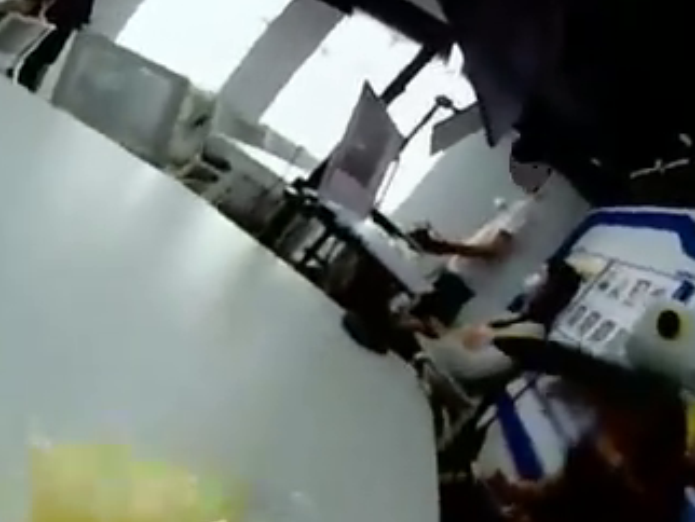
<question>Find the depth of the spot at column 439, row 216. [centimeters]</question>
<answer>~464.6 centimeters</answer>
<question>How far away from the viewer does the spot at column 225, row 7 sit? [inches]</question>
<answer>~175.2 inches</answer>
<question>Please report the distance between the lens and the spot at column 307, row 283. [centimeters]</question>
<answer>~71.5 centimeters</answer>
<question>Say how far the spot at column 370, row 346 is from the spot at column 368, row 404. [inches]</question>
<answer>~6.8 inches</answer>
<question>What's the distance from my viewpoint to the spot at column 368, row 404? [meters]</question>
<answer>~0.476 meters</answer>
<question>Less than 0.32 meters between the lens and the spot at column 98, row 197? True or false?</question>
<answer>false</answer>
